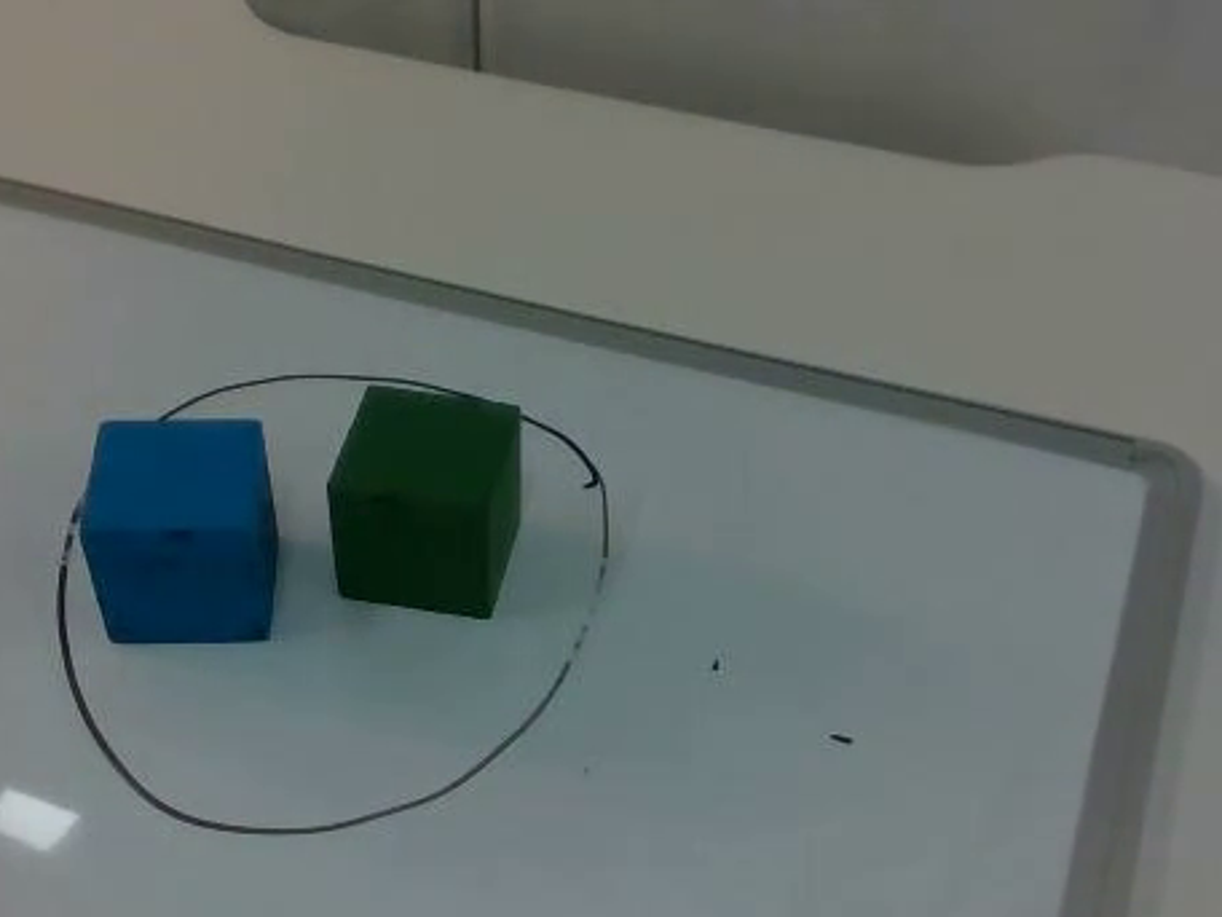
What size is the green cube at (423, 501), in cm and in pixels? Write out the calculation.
Real size ≈ 6.7 cm
Opposite edges: (408, 606), (439, 391)
Size in the image = sqrt((439 - 408)^2 + (606 - 391)^2) = 217 px
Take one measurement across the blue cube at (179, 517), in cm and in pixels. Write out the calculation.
Real size ≈ 6.6 cm
Opposite edges: (179, 422), (179, 642)
Size in the image = 642 - 422 = 220 px
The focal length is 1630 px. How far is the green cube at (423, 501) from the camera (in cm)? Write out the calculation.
Depth = focal length * real size / size in the image = 1630 * 6.7 / 217 = 50.3 cm
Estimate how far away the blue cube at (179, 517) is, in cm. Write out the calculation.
Depth = focal length * real size / size in the image = 1630 * 6.6 / 220 = 48.9 cm
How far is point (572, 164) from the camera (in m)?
0.692
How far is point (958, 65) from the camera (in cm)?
71.2
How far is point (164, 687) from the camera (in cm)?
49.4
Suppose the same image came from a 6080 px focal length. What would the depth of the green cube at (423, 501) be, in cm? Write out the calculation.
Depth = focal length * real size / size in the image = 6080 * 6.7 / 217 = 187.7 cm
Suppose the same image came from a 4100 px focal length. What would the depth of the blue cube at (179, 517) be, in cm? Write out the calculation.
Depth = focal length * real size / size in the image = 4100 * 6.6 / 220 = 123.0 cm
